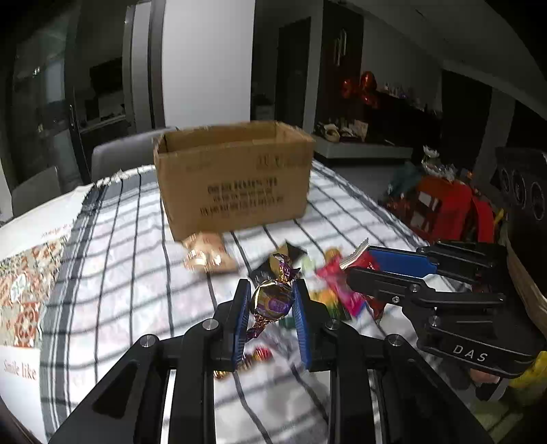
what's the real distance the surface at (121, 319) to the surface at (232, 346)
About 237 millimeters

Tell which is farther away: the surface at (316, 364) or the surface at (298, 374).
The surface at (298, 374)

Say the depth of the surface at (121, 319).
About 206 millimeters

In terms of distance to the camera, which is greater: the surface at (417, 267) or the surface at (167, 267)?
The surface at (167, 267)

